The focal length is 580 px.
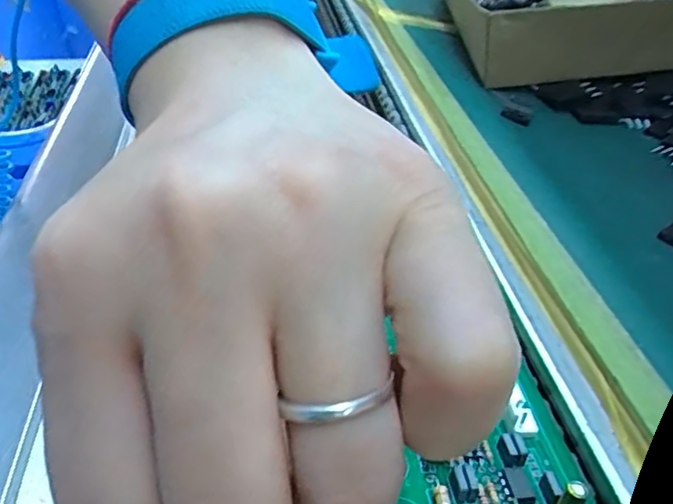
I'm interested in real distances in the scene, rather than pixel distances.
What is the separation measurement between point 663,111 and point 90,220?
0.341 m

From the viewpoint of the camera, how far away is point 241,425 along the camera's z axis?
8.0cm

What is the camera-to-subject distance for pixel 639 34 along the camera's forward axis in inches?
13.01

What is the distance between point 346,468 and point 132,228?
4.5 centimetres

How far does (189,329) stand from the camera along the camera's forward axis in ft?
0.261

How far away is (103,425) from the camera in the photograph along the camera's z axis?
0.082 m

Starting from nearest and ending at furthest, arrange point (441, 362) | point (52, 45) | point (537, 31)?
point (441, 362) < point (537, 31) < point (52, 45)

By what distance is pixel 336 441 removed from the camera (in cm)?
8.0

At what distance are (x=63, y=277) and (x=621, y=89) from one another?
351 mm

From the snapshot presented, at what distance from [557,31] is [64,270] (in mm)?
326

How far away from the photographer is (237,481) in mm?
78

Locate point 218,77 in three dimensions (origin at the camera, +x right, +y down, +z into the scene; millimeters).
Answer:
(-28, -41, 136)

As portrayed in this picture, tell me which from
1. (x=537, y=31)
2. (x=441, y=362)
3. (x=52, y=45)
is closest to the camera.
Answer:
(x=441, y=362)

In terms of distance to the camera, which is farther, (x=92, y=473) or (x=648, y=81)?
(x=648, y=81)

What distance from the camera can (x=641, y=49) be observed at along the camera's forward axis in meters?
0.335

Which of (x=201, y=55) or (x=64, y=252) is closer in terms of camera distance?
(x=64, y=252)

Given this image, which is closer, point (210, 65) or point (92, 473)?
point (92, 473)

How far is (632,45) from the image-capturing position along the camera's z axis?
13.21 inches

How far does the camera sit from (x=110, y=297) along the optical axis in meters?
0.081

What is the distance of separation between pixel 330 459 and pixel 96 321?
3.8cm

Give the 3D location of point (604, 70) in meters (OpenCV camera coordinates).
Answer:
(0.158, -0.107, 0.351)

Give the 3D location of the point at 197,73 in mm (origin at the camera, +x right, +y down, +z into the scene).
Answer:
(-33, -41, 135)

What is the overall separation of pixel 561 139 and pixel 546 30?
0.228 feet
